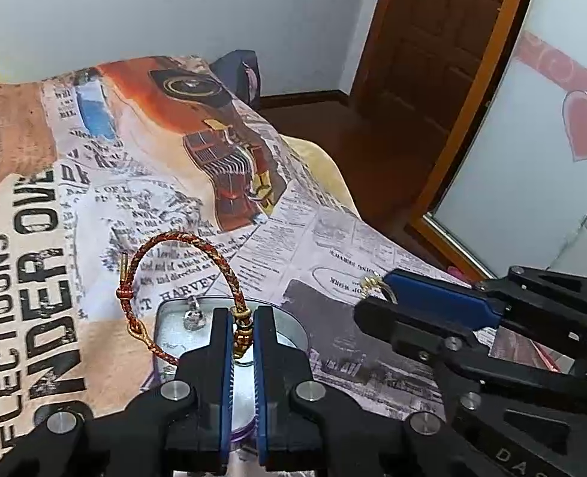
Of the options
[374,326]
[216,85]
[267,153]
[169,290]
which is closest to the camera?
[374,326]

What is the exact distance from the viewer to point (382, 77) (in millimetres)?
1898

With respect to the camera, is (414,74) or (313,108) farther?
(313,108)

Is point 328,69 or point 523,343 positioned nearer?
point 523,343

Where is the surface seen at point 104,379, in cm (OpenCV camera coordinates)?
(-11.9, 9.3, 20.3)

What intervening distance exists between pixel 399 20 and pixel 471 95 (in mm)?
979

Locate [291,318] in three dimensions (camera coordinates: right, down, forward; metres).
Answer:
(-0.001, 0.052, 0.237)

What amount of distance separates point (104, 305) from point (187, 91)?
484mm

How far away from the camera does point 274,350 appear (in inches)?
3.85

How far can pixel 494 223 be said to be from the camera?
1.13m

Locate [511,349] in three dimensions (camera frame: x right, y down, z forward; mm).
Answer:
(205, 102, 289)

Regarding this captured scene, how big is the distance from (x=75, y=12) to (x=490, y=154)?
146.7 centimetres

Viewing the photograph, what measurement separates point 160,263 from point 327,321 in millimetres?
138

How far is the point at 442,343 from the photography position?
12.5 cm

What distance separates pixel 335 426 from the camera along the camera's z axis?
69 mm

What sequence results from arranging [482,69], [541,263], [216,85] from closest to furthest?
[216,85], [482,69], [541,263]

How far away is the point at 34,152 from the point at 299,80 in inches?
68.39

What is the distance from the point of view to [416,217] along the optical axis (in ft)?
4.40

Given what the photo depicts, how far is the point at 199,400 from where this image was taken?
0.255ft

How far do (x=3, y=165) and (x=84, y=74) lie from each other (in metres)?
0.35

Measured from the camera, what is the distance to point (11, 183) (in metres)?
0.27

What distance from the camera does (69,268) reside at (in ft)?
0.79

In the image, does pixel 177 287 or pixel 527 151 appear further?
pixel 527 151
